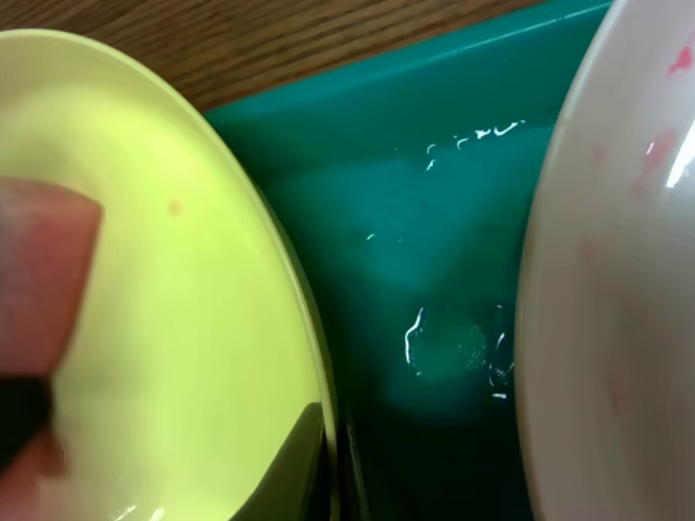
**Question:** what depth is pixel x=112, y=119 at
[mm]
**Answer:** approximately 119 millimeters

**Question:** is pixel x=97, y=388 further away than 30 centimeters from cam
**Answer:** no

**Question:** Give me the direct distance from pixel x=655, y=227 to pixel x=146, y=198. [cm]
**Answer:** approximately 10.6 centimeters

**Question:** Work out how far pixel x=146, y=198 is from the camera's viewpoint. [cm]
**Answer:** approximately 11.6 centimeters

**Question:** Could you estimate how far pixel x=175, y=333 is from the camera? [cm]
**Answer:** approximately 11.2 centimeters

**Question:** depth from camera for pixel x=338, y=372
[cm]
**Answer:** approximately 10.8 centimeters

